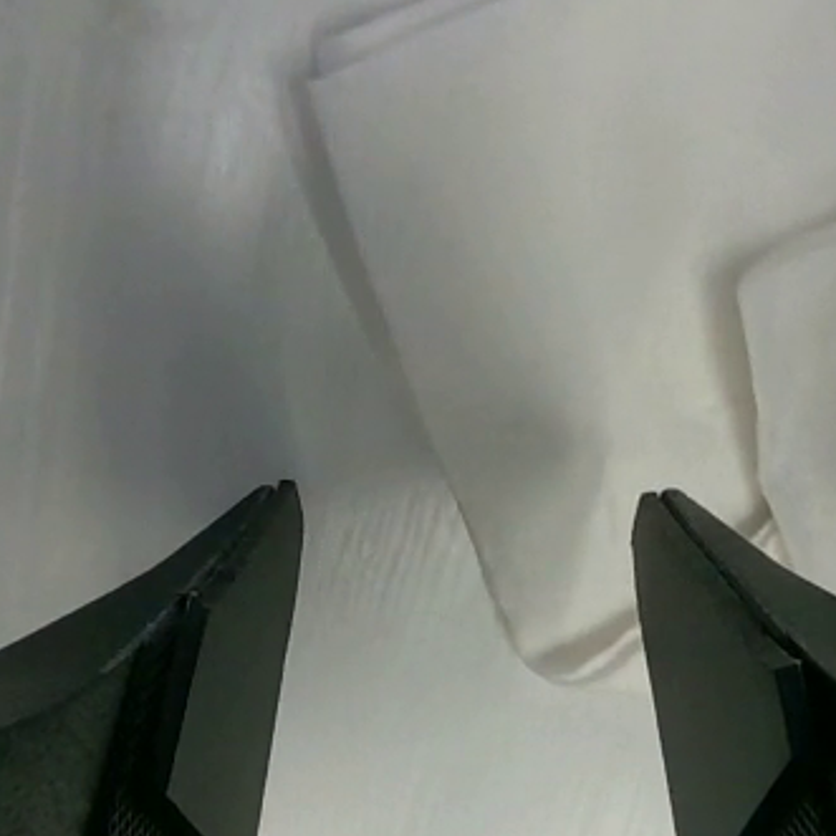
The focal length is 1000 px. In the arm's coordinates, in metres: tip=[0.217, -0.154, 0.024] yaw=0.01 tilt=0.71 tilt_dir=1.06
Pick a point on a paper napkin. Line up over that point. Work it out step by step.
Paper napkin: pixel (637, 223)
Spot straight below the gripper: (434, 497)
Error right in the image ~ 0.034 m
Error up in the image ~ 0.044 m
Image right, in the arm's axes = (cos(yaw), sin(yaw)) = (cos(0.01), sin(0.01)) = (1.000, 0.010)
Image up, in the arm's axes = (-sin(yaw), cos(yaw)) = (-0.010, 1.000)
Move = error right * image right + error up * image up = 0.034 * (1.000, 0.010) + 0.044 * (-0.010, 1.000) = (0.034, 0.044) m
Target = tip + move = (0.217, -0.154) + (0.034, 0.044) = (0.251, -0.110) m
Distance to move = sqrt(0.034**2 + 0.044**2) = 0.056 m
Already lined up (within 0.02 m)? 0.056 >= 0.02, so no
